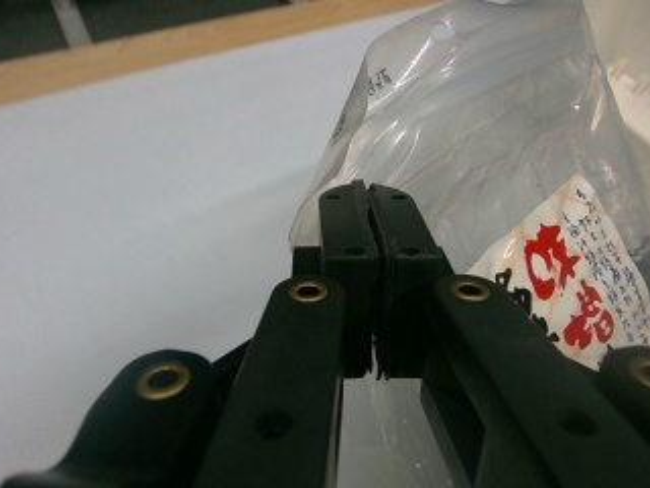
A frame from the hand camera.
### Of the point at (267, 143) and the point at (169, 328), which lies nearer to the camera?
The point at (169, 328)

### For this image, is the point at (258, 68) less than 30 centimetres away from the camera?
No

### What's the range from the camera to the point at (334, 74)?
Around 36.3 centimetres

### Please tell me whether the point at (108, 257) or the point at (228, 51) is farther from the camera.
The point at (228, 51)

### Estimate the camera's range to the point at (289, 59).
Around 36.6 centimetres

### Could you work out the distance between the point at (108, 257) and the point at (228, 51)?
Around 20.8 centimetres

